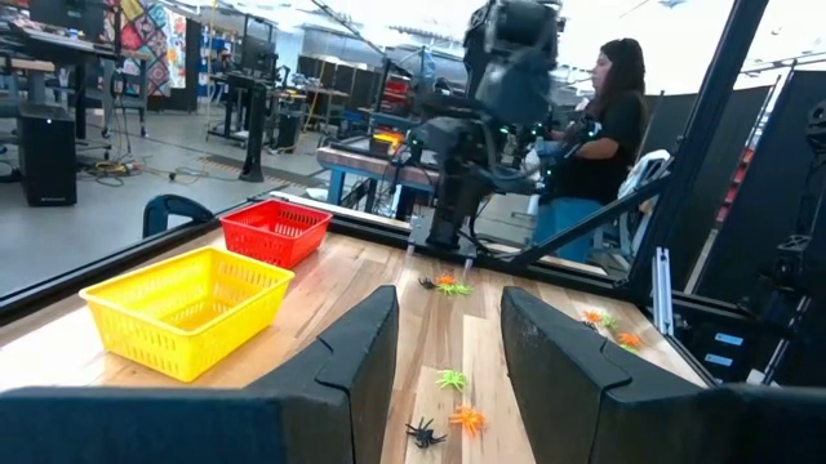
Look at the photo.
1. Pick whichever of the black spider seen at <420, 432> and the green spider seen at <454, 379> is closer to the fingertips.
the black spider
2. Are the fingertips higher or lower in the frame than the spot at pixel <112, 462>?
higher
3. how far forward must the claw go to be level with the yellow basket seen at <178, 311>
27.7 cm
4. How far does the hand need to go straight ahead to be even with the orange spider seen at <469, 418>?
20.0 cm
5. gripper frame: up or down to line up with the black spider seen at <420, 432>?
down
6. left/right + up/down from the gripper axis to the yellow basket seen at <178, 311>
left by 25.4 cm and down by 16.3 cm
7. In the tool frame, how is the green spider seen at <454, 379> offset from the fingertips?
right by 2.9 cm, down by 22.8 cm and forward by 25.4 cm
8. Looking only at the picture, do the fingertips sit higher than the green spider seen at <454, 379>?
yes
